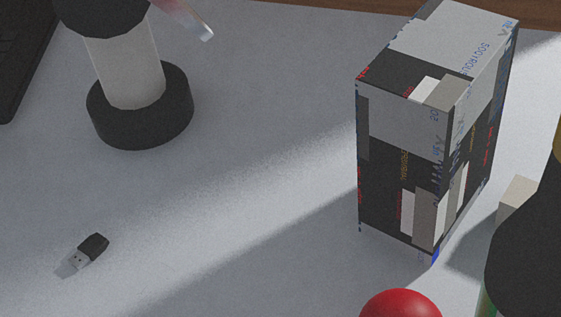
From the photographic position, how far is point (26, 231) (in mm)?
549

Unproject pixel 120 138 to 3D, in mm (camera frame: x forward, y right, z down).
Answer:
(584, -139, -17)

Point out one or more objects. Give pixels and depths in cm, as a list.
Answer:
- plug [88, 250]: 52.0 cm
- box [431, 124]: 38.9 cm

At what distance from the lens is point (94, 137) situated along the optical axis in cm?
61.6

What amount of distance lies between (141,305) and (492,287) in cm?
26.3

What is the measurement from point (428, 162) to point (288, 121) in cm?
21.3

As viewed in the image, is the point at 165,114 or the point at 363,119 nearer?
the point at 363,119

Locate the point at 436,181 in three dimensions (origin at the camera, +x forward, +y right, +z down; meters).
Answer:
(0.420, 0.097, 0.014)

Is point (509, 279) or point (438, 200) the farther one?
point (438, 200)

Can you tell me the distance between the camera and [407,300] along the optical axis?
1.347 feet

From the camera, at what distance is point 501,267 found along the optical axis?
0.319 meters

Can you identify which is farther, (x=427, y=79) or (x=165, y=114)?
(x=165, y=114)

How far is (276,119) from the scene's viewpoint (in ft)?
1.996

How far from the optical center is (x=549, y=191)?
28.1 cm

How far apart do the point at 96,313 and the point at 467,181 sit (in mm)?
282

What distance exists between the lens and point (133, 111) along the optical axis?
0.582 meters

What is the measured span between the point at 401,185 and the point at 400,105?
0.070 metres

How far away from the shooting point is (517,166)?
1.783 ft
